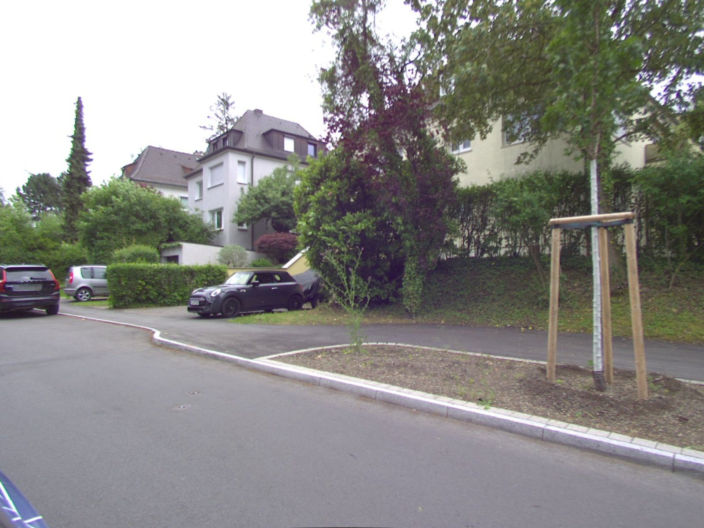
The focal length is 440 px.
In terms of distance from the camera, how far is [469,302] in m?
11.2

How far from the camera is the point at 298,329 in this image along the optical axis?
9673 millimetres

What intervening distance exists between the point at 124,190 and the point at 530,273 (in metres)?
21.1

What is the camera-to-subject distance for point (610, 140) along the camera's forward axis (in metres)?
4.82

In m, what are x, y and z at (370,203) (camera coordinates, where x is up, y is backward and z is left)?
(1.79, -13.44, -0.56)

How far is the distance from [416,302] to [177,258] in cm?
1706

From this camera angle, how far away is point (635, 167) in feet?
30.2

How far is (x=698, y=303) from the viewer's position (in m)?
8.42

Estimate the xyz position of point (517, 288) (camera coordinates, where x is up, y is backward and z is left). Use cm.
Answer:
(-61, -1097, -412)

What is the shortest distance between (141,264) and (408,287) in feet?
43.1

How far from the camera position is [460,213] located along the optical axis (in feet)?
46.3

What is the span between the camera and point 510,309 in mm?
10305

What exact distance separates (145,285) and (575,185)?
49.7 feet

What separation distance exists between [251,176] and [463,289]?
20.0 meters

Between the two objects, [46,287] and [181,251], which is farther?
[181,251]

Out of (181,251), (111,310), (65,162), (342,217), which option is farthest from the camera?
(65,162)

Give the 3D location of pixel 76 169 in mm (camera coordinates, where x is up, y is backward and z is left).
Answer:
(8452, -40069, 25364)

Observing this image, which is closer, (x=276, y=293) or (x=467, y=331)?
(x=467, y=331)

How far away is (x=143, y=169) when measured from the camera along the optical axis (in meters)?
40.0

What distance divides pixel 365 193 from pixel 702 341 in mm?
8438

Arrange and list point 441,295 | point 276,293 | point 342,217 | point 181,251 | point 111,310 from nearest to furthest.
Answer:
point 441,295, point 342,217, point 276,293, point 111,310, point 181,251

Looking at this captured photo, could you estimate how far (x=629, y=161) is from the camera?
1074 cm

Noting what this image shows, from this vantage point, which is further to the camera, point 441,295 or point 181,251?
point 181,251
